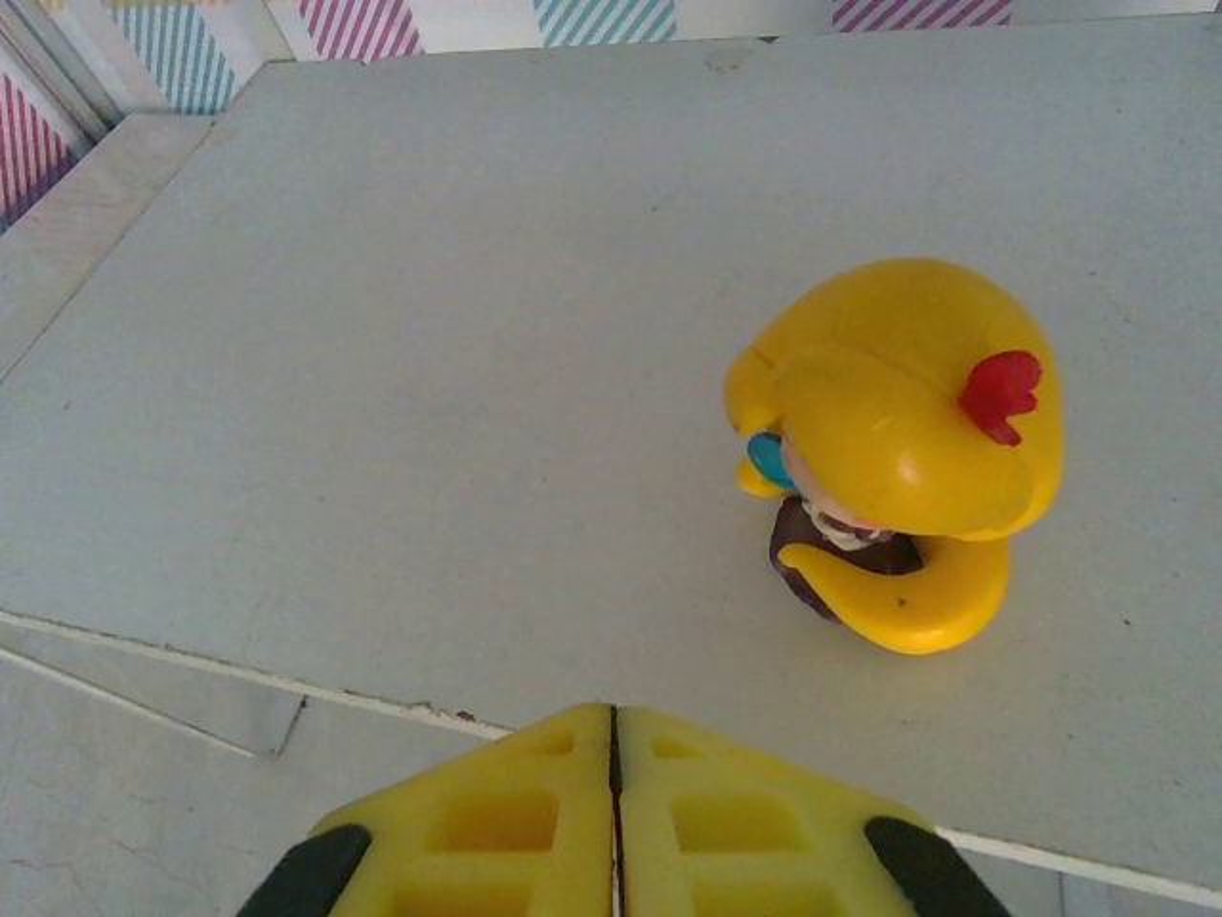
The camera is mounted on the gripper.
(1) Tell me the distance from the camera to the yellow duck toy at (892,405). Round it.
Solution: Estimated at 8 cm.
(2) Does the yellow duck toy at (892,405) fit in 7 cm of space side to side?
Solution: yep
